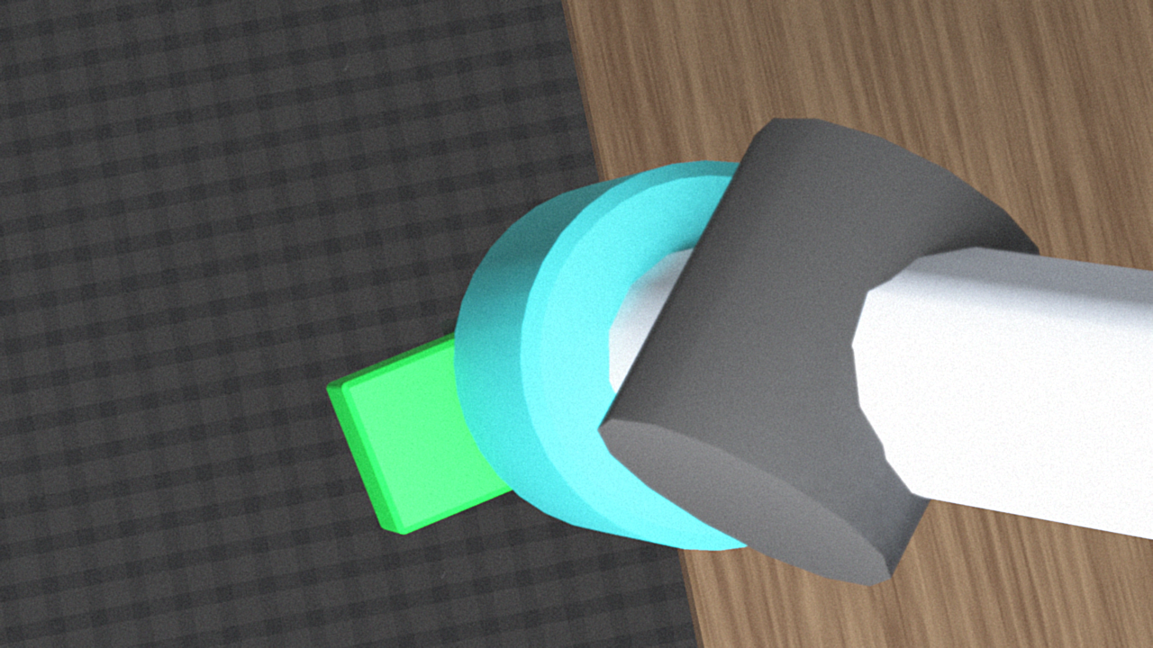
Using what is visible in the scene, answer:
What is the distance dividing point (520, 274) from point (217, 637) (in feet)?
3.679

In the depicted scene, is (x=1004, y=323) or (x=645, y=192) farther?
(x=645, y=192)

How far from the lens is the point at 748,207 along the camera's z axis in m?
0.552

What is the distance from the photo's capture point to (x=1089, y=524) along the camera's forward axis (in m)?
0.526

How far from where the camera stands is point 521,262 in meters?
0.651

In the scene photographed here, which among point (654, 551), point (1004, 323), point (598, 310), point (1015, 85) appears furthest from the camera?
point (654, 551)

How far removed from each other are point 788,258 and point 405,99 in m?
1.292

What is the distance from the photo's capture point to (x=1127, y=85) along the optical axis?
105.3cm

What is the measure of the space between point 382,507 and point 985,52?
0.405 m

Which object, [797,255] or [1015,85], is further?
[1015,85]

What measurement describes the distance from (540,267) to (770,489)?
10.3 centimetres

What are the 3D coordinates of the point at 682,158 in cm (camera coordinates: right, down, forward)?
(3.2, -5.0, 104.6)

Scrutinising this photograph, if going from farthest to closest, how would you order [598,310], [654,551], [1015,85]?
1. [654,551]
2. [1015,85]
3. [598,310]

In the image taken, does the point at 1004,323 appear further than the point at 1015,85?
No

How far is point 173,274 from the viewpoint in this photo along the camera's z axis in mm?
1796

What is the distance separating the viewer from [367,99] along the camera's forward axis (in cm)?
182.4

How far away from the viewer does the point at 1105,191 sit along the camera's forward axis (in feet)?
3.421

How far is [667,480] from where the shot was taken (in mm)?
566

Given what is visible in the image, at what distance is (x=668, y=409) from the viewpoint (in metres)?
0.538

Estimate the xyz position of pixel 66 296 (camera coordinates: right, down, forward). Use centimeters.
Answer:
(-26.6, -1.4, 179.3)

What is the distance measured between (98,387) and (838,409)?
1.278 m

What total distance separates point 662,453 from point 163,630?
1.219 metres

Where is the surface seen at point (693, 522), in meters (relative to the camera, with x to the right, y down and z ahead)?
(0.021, 0.036, 0.630)
